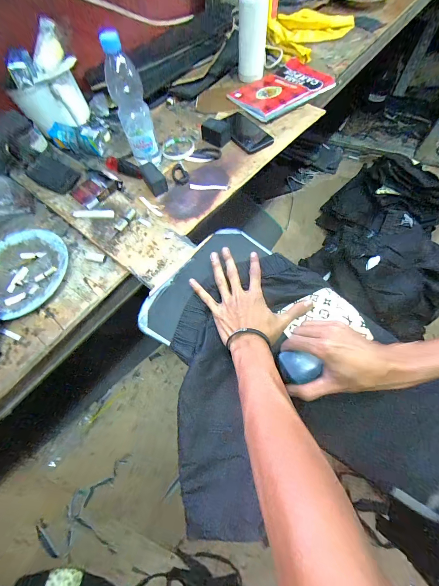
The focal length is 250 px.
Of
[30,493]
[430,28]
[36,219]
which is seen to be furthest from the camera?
[430,28]

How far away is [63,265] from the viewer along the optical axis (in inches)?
19.26

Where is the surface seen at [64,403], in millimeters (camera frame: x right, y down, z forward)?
(-667, 476, 1081)

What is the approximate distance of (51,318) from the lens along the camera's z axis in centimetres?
47.1

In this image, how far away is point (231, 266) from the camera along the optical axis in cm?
43.2

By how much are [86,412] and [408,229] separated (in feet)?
4.749

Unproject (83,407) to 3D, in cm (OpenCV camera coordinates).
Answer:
(-59.4, 50.1, 110.3)

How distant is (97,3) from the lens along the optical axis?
2.110ft

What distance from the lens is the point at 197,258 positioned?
47.4cm

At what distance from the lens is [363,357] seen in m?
0.304

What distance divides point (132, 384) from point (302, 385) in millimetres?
1035

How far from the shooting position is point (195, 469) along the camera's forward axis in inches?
13.99

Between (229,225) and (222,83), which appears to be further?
(229,225)

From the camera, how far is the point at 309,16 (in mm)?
828

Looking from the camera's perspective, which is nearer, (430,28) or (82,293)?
(82,293)

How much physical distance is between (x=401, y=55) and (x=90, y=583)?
2.802 metres

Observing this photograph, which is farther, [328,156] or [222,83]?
[328,156]

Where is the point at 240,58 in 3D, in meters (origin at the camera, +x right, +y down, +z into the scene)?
(0.069, -0.770, 0.826)

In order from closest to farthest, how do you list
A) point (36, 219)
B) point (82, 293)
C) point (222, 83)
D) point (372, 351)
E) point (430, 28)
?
point (372, 351) → point (82, 293) → point (36, 219) → point (222, 83) → point (430, 28)

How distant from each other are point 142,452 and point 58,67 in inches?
51.20

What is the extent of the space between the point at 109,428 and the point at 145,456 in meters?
0.196

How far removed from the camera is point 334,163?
5.298 ft

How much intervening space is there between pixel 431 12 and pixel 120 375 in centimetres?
226.3
